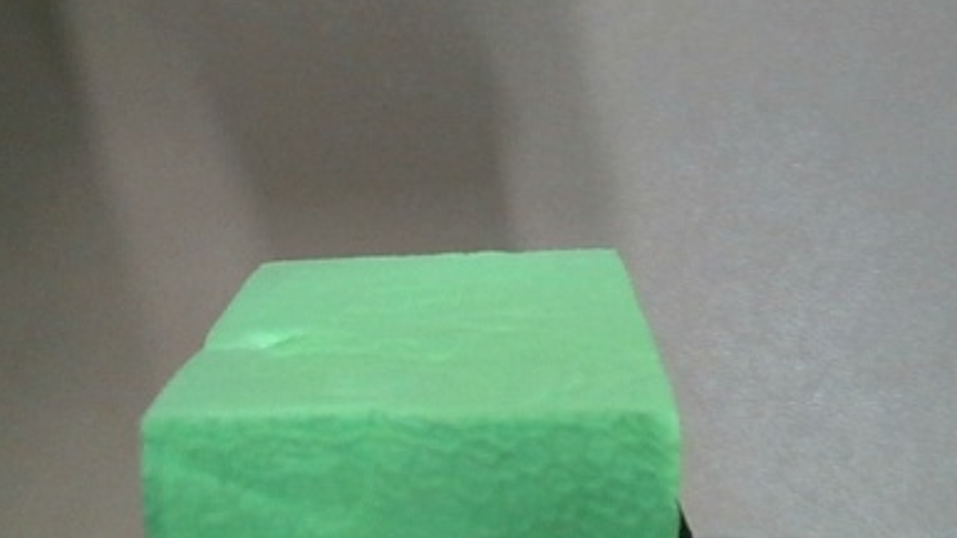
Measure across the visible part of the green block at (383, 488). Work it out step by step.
True size: about 6.0 cm
Opposite edges: (145, 488), (678, 488)
Size in the image = 678 - 145 = 533 px
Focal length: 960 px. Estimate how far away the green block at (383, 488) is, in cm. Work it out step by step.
Depth = focal length * true size / size in the image = 960 * 6.0 / 533 = 10.8 cm
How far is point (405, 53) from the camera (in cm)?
24.9
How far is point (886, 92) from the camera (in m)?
0.241
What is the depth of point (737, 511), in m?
0.254
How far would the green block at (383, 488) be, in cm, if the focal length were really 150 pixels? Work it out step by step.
Depth = focal length * true size / size in the image = 150 * 6.0 / 533 = 1.7 cm
